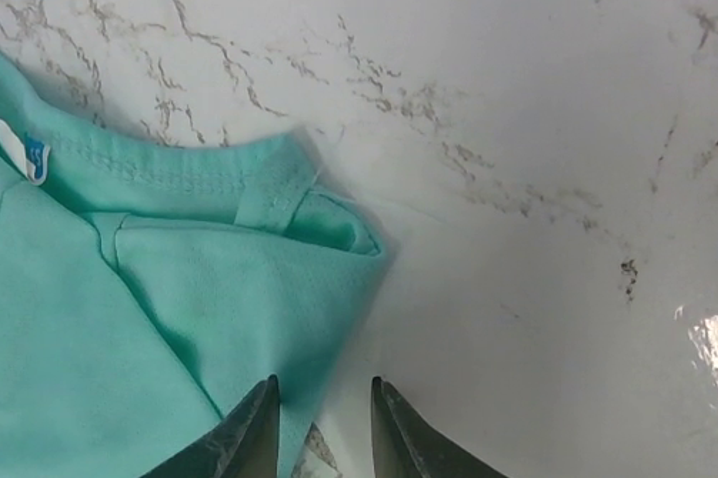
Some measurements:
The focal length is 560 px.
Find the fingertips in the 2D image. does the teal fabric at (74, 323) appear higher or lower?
higher

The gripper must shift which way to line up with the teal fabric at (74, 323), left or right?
left

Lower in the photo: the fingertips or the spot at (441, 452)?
the spot at (441, 452)

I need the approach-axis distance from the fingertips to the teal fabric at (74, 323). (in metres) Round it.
0.04m

